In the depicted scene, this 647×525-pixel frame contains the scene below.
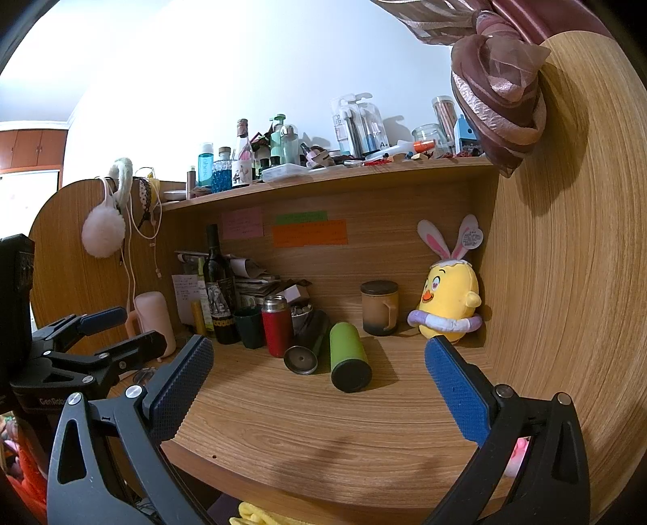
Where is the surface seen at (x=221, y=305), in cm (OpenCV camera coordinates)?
(-23.2, 8.8, 55.7)

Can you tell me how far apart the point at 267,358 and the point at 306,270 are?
270 millimetres

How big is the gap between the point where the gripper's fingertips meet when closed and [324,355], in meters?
0.407

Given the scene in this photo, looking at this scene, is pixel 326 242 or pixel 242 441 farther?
pixel 326 242

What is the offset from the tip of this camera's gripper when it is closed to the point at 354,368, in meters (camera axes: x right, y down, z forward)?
(0.055, 0.120, 0.236)

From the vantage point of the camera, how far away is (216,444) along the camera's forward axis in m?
0.257

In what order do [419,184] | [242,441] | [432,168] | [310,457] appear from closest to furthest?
[310,457] → [242,441] → [432,168] → [419,184]

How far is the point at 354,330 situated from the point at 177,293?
1.628ft

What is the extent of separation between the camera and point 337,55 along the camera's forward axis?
53.5 centimetres

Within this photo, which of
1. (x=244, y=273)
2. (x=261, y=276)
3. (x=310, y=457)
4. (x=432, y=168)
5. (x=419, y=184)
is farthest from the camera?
(x=261, y=276)

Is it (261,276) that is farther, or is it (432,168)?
(261,276)

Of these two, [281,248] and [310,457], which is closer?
[310,457]

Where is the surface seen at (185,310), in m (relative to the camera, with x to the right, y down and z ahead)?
(-0.381, 0.119, 0.635)

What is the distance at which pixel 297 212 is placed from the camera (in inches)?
25.89

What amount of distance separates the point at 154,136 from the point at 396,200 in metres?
1.001

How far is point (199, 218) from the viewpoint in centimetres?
72.8

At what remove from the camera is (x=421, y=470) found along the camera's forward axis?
0.196m

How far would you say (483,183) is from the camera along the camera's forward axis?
0.396m

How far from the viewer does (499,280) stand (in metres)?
0.359

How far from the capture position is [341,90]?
1.846ft

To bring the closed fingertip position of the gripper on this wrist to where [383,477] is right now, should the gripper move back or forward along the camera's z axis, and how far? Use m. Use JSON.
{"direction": "forward", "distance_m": 0.069}

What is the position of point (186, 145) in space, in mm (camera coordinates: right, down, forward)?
(-487, -456, 739)

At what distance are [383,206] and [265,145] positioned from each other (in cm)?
34.6

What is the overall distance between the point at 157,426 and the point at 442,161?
0.433 metres

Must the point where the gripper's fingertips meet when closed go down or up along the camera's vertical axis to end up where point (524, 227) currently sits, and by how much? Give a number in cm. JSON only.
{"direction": "up", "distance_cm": 9.4}

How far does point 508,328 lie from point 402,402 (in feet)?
0.685

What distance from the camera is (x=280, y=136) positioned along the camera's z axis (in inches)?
20.65
